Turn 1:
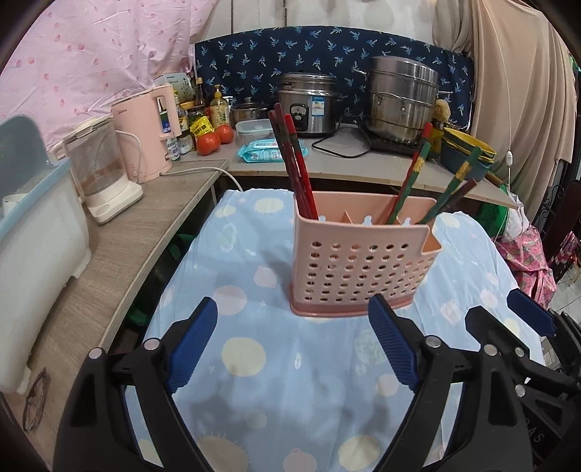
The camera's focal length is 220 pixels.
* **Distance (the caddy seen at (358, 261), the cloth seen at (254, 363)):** 165 mm
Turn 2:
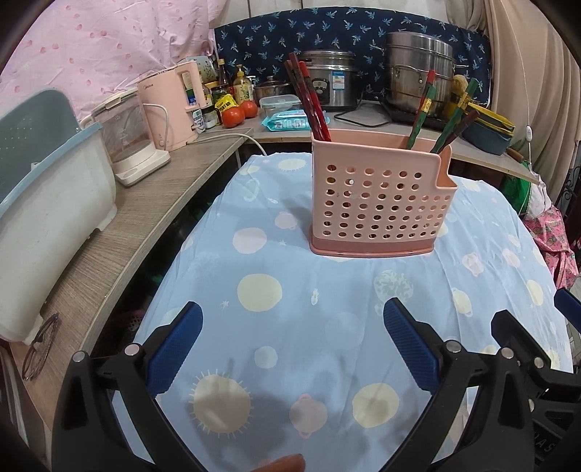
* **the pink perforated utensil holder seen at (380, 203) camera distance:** 229 mm
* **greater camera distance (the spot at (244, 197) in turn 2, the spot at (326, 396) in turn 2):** the spot at (244, 197) in turn 2
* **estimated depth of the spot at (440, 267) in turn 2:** 255 mm
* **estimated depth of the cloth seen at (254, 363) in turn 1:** 227 mm
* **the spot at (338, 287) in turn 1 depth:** 244 mm
